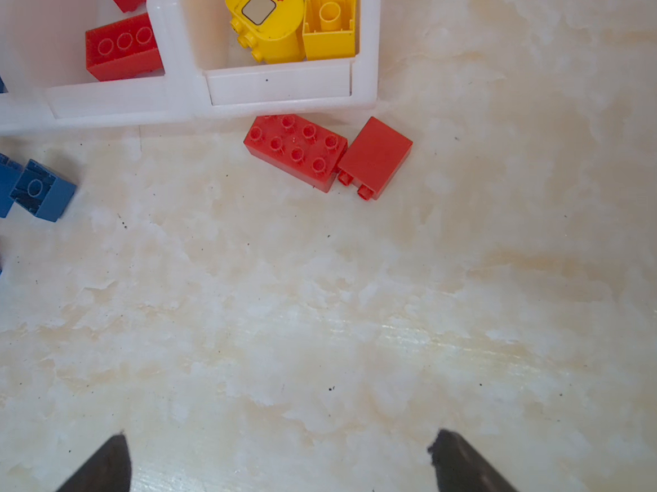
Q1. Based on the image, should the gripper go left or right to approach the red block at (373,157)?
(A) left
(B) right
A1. B

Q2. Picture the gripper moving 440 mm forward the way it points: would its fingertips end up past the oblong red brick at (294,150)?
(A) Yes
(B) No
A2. A

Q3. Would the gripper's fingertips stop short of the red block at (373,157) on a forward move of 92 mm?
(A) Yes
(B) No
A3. A

